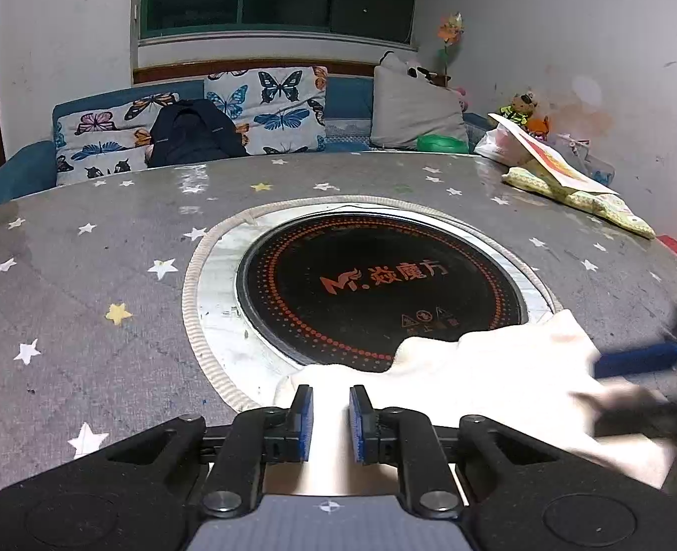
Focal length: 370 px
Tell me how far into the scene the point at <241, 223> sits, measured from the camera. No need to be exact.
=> about 0.35 m
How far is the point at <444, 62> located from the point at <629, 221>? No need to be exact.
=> about 2.34 m
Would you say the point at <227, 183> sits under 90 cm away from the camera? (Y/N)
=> Y
